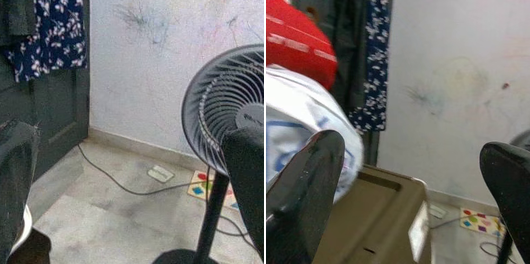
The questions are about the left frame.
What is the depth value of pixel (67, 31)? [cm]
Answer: 109.6 centimetres
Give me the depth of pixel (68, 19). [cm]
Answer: 107.7 centimetres
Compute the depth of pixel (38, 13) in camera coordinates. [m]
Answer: 0.964 metres
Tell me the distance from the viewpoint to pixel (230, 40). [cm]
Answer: 115.1 centimetres
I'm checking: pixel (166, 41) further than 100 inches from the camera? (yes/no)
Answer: no
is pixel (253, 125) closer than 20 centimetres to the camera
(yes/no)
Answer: no
